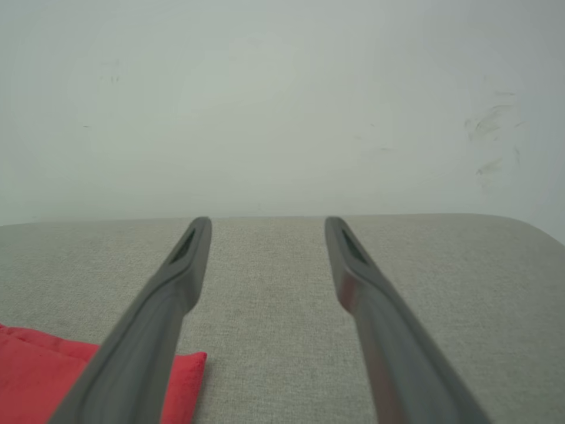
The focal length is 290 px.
- foreground pick, the point at (21, 183) vs the point at (487, 151): the point at (487, 151)
- foreground pick, the point at (482, 329) vs the point at (280, 207): the point at (482, 329)
- foreground pick, the point at (511, 289) vs the white wall @ (266, 106): the point at (511, 289)
- foreground pick, the point at (17, 112) vs the point at (505, 303): the point at (505, 303)
- spatial distance the white wall @ (266, 106) to the point at (17, 112): 0.588m
- the point at (280, 207) → the point at (21, 183) length: 0.683m
